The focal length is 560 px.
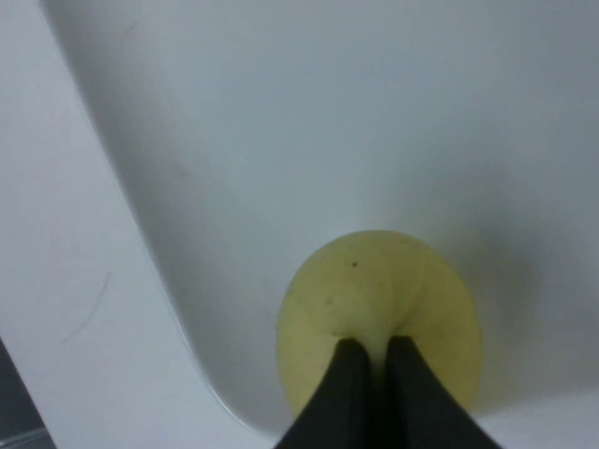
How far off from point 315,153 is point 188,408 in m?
0.11

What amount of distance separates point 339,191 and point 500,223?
0.162ft

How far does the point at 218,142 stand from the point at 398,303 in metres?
0.10

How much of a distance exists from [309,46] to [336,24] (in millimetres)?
11

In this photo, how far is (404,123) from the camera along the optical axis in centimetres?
16.5

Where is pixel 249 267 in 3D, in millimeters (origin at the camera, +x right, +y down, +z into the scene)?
(-17, 14, 192)

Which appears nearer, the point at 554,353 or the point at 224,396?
the point at 554,353

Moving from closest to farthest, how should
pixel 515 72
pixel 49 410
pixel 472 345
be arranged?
pixel 472 345 → pixel 515 72 → pixel 49 410

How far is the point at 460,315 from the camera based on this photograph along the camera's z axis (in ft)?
0.41

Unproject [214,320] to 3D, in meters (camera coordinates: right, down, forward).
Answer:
(-0.030, 0.034, 0.202)

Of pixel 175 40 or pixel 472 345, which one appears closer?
pixel 472 345

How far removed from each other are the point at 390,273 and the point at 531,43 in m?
0.08

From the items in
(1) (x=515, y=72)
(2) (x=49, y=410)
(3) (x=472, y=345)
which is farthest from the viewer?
(2) (x=49, y=410)

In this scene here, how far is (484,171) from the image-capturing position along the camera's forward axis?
0.16m

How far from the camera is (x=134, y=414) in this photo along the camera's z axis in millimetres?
222

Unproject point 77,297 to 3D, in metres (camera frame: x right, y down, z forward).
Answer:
(-0.084, 0.028, 0.224)

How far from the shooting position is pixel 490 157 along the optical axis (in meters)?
0.16

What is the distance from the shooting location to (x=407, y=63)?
16.2 centimetres

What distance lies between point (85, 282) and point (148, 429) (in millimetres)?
60

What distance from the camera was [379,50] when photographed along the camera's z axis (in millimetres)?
165

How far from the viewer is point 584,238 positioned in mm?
148

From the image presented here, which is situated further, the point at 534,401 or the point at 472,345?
the point at 534,401

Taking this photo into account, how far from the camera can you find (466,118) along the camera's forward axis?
15.7 cm
